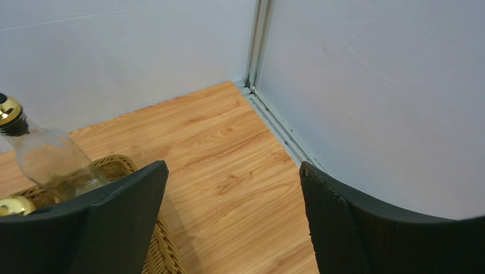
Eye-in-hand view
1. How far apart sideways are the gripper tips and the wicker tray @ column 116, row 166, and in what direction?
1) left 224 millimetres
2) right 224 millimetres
1
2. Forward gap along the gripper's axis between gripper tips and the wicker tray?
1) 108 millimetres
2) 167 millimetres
2
